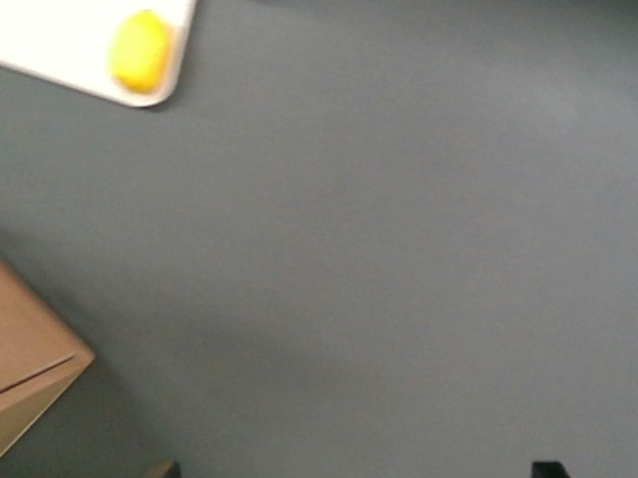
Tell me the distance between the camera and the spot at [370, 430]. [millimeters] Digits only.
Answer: 670
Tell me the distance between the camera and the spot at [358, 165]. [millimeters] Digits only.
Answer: 638
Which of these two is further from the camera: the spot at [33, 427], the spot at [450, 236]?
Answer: spot at [33, 427]
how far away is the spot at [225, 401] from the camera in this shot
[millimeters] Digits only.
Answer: 696
